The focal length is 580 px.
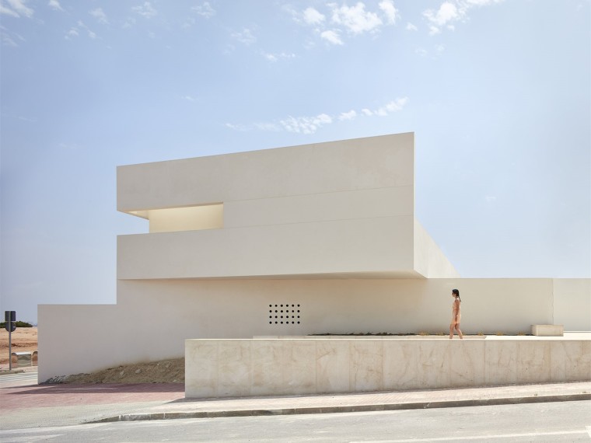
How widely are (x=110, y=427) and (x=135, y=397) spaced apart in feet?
18.8

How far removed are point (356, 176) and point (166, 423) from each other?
11.6 meters

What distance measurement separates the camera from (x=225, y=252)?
21.3 meters

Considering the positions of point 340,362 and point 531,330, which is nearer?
point 340,362

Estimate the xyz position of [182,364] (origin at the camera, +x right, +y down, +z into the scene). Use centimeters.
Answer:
(-426, 540, 2169)

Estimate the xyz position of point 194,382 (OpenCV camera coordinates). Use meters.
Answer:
(-2.31, 3.70, 13.20)

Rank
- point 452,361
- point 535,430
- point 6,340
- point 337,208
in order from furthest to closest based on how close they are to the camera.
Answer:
point 6,340
point 337,208
point 452,361
point 535,430

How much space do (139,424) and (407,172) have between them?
1211 cm

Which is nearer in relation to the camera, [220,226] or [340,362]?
[340,362]

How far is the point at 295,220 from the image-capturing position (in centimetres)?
2041

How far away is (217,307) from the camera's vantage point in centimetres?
2294

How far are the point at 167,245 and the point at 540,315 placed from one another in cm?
1456

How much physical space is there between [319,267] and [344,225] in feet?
5.49

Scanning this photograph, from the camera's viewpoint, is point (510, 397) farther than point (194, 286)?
No

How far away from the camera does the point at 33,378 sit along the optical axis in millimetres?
25781

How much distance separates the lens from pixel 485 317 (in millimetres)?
21766

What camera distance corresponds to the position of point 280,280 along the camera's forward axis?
74.1 ft

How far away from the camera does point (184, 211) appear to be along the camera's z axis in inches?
944

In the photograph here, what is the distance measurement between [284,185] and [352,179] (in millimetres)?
2540

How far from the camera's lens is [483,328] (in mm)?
21734

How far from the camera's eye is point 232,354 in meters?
13.1

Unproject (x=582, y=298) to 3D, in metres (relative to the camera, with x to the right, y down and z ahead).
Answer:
(11.42, 3.08, 22.95)

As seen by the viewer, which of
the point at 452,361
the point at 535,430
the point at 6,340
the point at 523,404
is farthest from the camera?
the point at 6,340
